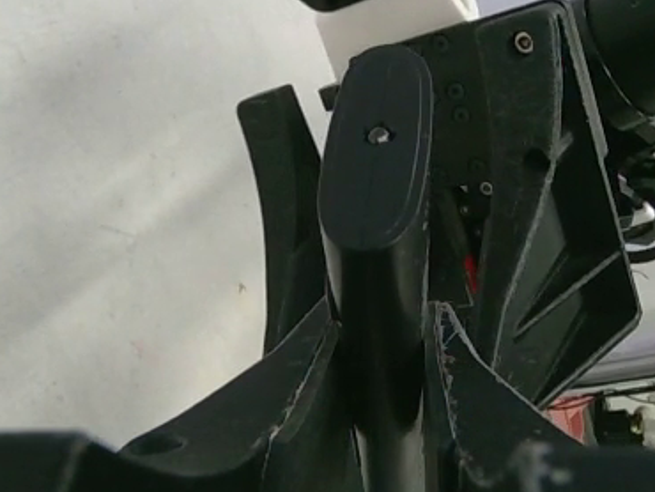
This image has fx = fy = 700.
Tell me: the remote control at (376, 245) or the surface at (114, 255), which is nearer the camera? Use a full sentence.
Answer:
Between the remote control at (376, 245) and the surface at (114, 255), the one more in the foreground is the remote control at (376, 245).
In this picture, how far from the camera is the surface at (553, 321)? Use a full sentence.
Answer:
The estimated depth of the surface at (553, 321) from the camera is 19.8cm.
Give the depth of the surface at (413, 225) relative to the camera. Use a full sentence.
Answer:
The z-distance from the camera to the surface at (413, 225) is 9.0cm.
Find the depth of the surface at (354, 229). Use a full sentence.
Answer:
Seen from the camera, the surface at (354, 229) lies at a depth of 8.9cm.
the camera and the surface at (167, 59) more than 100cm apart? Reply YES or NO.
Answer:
NO
